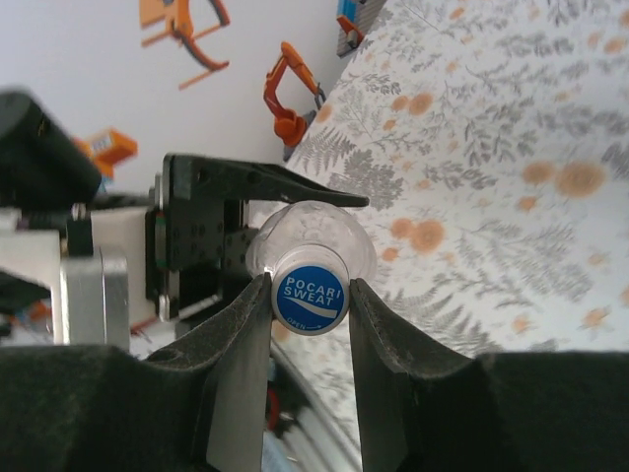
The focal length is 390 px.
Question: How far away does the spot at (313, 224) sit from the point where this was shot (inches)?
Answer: 7.8

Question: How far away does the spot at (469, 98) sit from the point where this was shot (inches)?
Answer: 20.8

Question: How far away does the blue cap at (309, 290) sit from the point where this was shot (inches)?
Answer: 5.0

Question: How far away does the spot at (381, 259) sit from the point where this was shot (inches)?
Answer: 20.8

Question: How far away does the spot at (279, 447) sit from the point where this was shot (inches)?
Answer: 2.4

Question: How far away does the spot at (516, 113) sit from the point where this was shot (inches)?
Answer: 18.5

